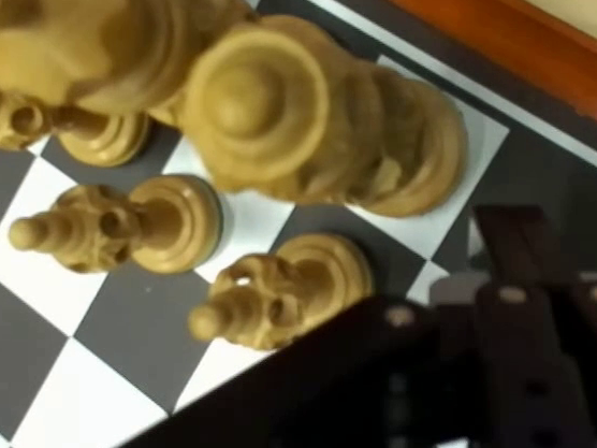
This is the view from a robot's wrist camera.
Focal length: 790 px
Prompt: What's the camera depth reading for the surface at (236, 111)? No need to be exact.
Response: 0.11m, roughly.

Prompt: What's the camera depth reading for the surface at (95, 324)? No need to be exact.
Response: 0.24m, roughly.

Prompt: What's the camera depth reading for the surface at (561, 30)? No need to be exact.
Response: 0.20m, roughly.

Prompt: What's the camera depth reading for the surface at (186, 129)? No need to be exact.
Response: 0.12m, roughly.

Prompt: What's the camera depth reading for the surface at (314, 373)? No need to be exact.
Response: 0.11m, roughly.

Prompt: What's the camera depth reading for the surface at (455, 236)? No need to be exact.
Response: 0.20m, roughly.

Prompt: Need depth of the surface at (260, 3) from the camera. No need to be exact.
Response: About 0.22m.

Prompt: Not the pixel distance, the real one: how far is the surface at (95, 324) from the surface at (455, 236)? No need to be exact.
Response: Approximately 0.11m.

